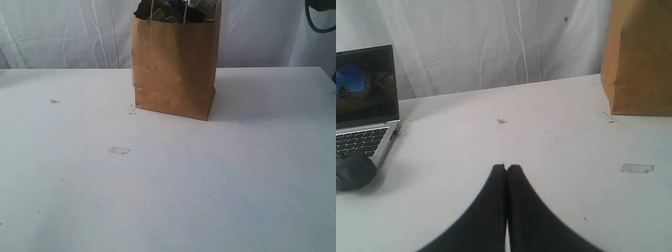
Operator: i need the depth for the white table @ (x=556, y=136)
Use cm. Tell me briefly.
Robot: Somewhere near 52.1cm.
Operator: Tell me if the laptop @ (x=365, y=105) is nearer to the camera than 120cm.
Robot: yep
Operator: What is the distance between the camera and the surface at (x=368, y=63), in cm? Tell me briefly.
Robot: 63.3cm, roughly.
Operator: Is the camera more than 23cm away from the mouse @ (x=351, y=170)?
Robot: yep
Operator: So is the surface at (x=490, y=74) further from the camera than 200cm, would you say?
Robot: nope
